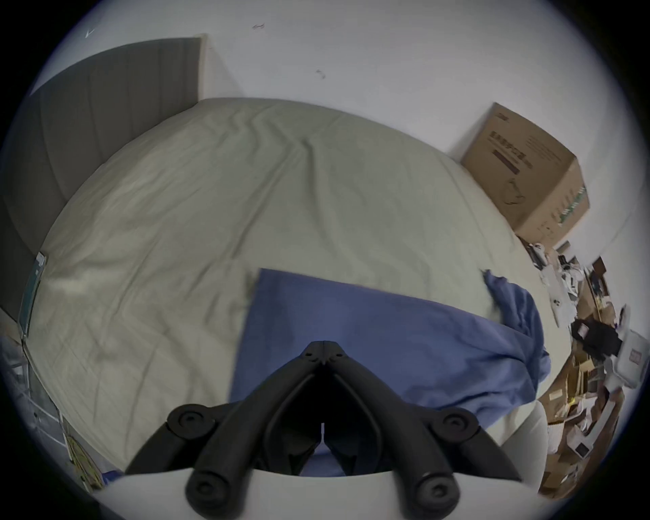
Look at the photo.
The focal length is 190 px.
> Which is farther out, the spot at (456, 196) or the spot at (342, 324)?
The spot at (456, 196)
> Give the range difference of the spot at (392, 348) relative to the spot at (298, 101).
Approximately -51.7 cm
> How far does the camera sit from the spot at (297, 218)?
Approximately 24.3 cm
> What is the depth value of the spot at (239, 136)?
Approximately 35.0 cm
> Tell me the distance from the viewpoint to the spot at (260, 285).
Approximately 17.8 cm
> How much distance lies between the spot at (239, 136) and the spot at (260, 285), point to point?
Approximately 37.4 cm
